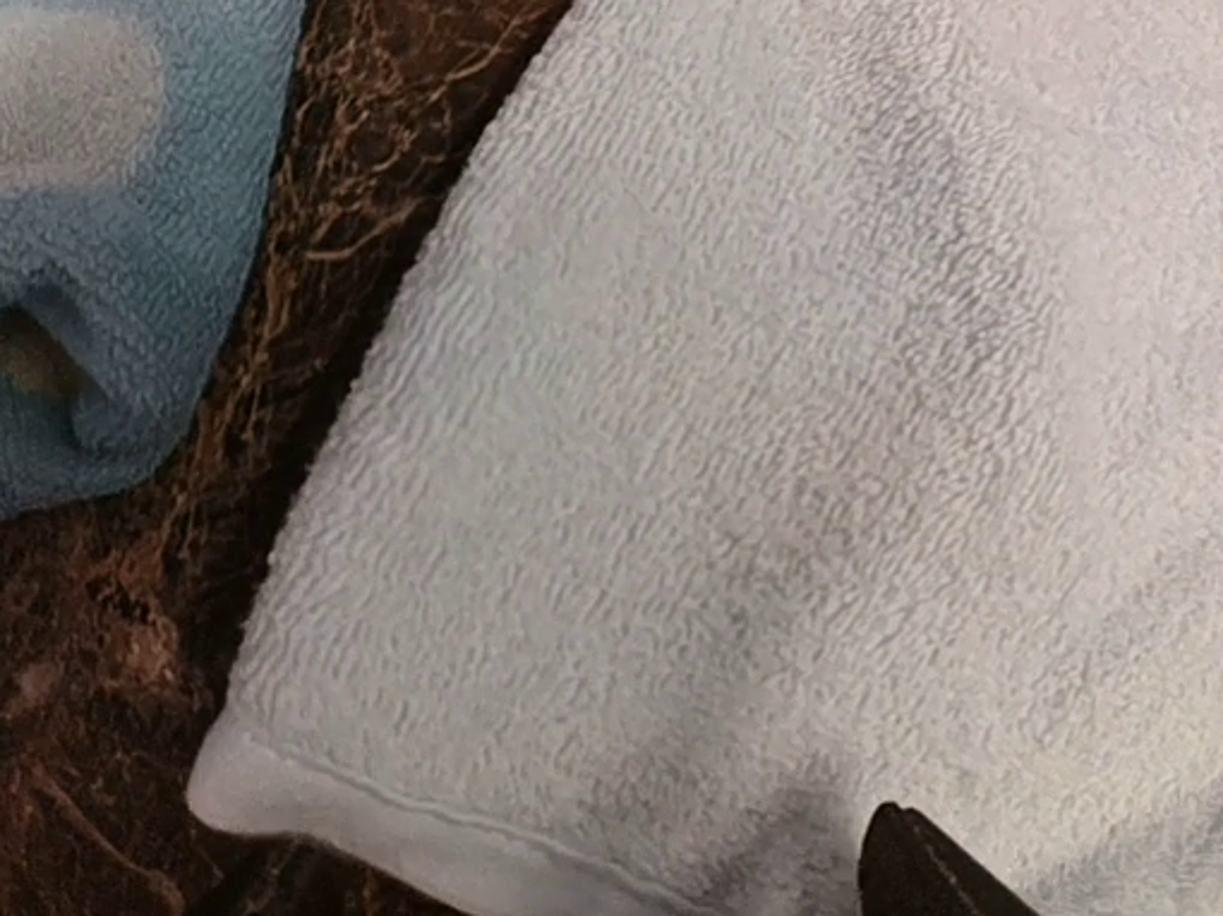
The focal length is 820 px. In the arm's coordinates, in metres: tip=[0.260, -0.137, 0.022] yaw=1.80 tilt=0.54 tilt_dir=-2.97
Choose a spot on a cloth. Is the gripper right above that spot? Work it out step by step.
Cloth: at (852, 425)
Spot straight below the gripper: (602, 850)
Gap right in the picture ≈ 0.034 m
Gap up in the picture ≈ 0.055 m
Picture right, in the arm's axes = (cos(yaw), sin(yaw)) = (cos(1.80), sin(1.80)) = (-0.227, 0.974)
Picture up, in the arm's axes = (-sin(yaw), cos(yaw)) = (-0.974, -0.227)
Move = gap right * picture right + gap up * picture up = 0.034 * (-0.227, 0.974) + 0.055 * (-0.974, -0.227) = (-0.061, 0.021) m
Target = tip + move = (0.260, -0.137) + (-0.061, 0.021) = (0.199, -0.116) m
Length of the move = sqrt((-0.061)^2 + 0.021^2) = 0.065 m
Lined up (within 0.02 m)? 0.065 >= 0.02, so no
